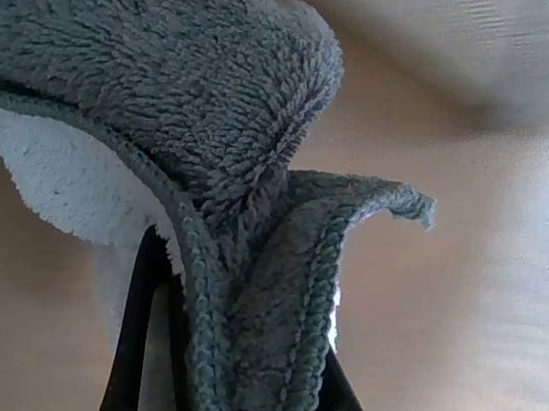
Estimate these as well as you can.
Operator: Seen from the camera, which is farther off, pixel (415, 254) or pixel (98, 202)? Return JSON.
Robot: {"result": "pixel (415, 254)"}
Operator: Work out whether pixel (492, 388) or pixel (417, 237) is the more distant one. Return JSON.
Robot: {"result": "pixel (492, 388)"}
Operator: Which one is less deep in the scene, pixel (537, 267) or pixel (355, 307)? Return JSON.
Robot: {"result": "pixel (355, 307)"}
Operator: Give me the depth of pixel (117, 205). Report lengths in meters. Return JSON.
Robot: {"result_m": 0.134}
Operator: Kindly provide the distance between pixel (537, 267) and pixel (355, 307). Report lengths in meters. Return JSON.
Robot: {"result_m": 0.177}
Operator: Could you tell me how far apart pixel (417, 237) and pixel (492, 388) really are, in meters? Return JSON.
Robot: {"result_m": 0.143}
